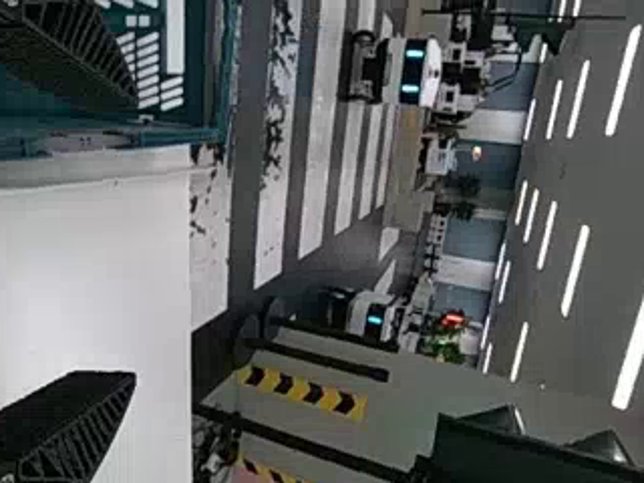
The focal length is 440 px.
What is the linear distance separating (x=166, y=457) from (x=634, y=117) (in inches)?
225.21

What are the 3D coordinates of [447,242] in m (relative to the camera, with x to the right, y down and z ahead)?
(4.278, 0.031, 15.107)

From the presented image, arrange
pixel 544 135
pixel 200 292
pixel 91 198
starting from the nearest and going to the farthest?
1. pixel 91 198
2. pixel 200 292
3. pixel 544 135

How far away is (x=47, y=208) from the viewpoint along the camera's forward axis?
40.8 cm

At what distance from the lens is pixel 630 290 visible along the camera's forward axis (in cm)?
406.6

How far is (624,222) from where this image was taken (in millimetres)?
4506

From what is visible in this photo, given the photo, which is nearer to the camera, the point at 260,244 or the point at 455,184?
the point at 260,244

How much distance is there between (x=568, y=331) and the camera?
5.750 metres

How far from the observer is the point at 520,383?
9.452 feet

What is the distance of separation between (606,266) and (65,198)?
5488 mm

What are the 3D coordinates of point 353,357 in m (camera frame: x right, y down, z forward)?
(0.216, 0.814, 3.084)

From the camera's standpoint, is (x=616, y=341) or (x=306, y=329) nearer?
(x=306, y=329)

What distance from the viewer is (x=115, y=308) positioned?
0.518 meters

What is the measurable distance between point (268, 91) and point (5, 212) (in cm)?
220.4

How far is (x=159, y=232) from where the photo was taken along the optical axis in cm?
57.2

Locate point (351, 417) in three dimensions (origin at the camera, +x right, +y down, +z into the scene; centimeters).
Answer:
(16.3, 100.0, 248.4)

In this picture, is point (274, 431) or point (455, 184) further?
point (455, 184)

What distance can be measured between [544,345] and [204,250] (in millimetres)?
6378

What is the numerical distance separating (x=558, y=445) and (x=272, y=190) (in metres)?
1.918

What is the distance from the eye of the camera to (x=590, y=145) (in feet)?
20.579

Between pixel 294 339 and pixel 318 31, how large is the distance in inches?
85.94

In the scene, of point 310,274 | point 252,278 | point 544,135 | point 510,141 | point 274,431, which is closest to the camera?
point 274,431

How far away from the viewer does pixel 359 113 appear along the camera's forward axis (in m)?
4.303
